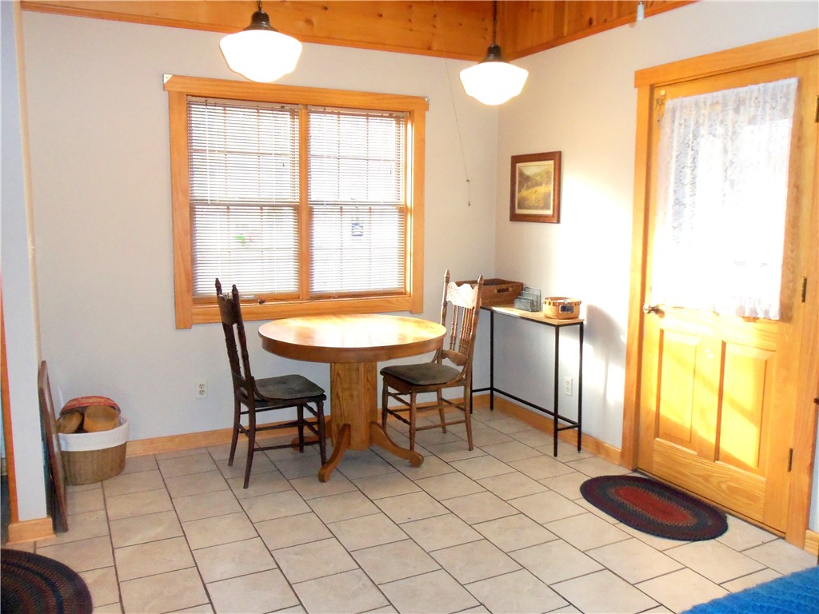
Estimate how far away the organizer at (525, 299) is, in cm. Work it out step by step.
Opposite edges: (514, 301), (541, 301)
Physical size ≈ 18.5 cm
Apparent size = 541 - 514 = 27 px
Focal length ≈ 660 px
Distance = focal length · physical size / apparent size = 660 · 18.5 / 27 = 452.2 cm
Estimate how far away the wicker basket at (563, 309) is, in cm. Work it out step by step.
Opposite edges: (541, 307), (579, 309)
Physical size ≈ 24.0 cm
Apparent size = √((579 - 541)² + (309 - 307)²) = 38 px
Distance = focal length · physical size / apparent size = 660 · 24.0 / 38 = 416.8 cm
